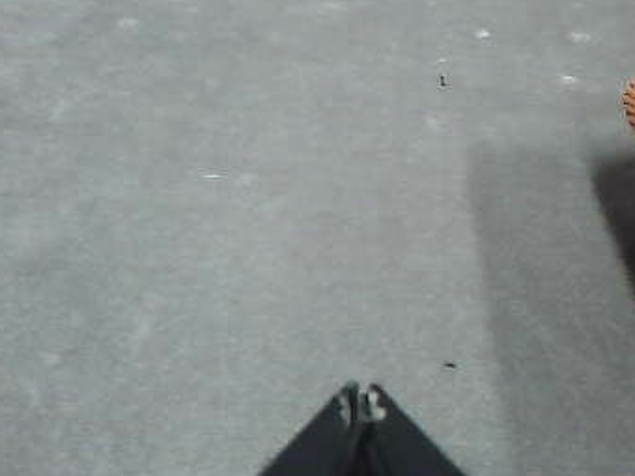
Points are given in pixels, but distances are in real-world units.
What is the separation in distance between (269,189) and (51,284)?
0.11 metres

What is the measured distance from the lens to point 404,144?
0.44m

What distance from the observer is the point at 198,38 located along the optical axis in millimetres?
555

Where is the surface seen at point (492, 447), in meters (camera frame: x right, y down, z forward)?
(0.057, 0.068, 0.274)

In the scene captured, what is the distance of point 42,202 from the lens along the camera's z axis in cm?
39.4

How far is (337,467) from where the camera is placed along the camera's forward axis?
0.10m

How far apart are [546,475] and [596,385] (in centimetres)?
4.8

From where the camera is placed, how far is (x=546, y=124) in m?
0.46

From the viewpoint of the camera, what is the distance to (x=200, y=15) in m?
0.59

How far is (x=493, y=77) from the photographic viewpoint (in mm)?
511

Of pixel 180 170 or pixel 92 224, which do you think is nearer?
pixel 92 224

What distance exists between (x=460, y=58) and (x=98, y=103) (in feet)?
0.73

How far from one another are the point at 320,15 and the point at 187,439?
0.39 m

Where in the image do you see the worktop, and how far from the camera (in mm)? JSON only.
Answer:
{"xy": [180, 223], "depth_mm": 380}

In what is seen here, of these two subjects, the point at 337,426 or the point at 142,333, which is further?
the point at 142,333

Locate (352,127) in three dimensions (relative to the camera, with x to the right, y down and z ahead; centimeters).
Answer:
(1.9, -5.9, 45.6)

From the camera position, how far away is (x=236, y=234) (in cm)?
37.3

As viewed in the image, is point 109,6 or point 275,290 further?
point 109,6
